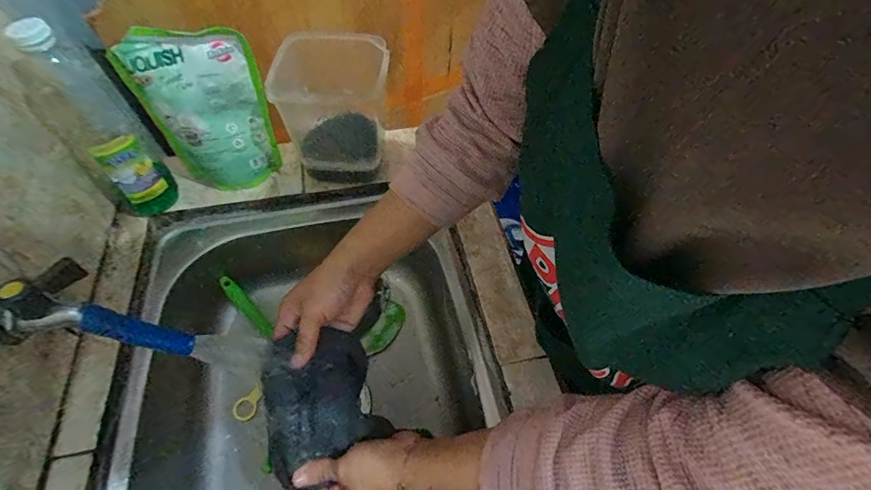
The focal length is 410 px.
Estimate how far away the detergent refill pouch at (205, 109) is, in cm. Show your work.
Opposite edges: (133, 27), (251, 188)
Real size ≈ 24.0 cm
Size in pixels = √((251 - 133)² + (188 - 27)²) = 200 px
Distance from the camera = focal length × real size / size in pixels = 410 × 24.0 / 200 = 49.2 cm
